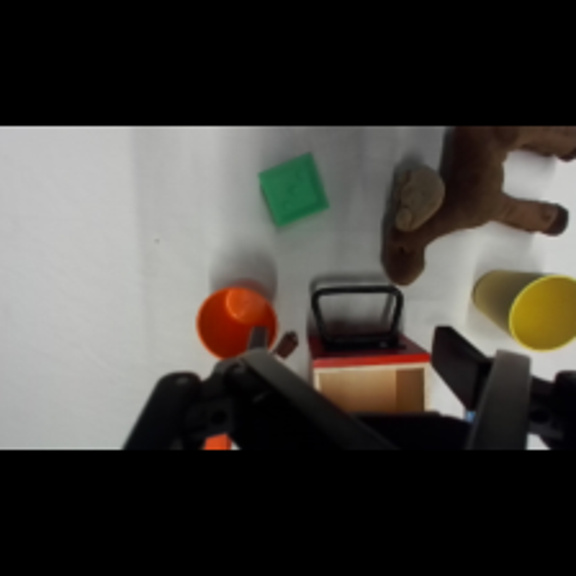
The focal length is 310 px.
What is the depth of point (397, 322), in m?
0.367
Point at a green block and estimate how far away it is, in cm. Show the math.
Position in the image: (291, 191)
Edges: (269, 199), (319, 180)
Size in the image = √((319 − 269)² + (199 − 180)²) = 53 px
Physical size ≈ 5.3 cm
Depth = focal length × physical size ÷ size in the image = 310 × 5.3 ÷ 53 = 31.0 cm
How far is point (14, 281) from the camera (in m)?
0.381
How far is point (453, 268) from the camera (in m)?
0.380
